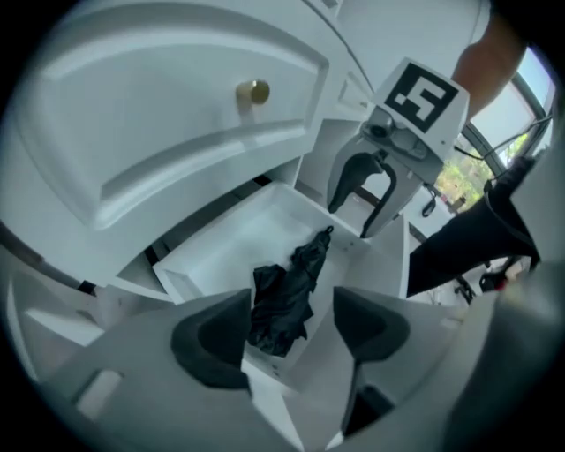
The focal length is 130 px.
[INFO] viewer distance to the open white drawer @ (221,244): 299 millimetres
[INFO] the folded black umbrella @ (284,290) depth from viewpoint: 237 millimetres
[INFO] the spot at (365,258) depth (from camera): 295 millimetres
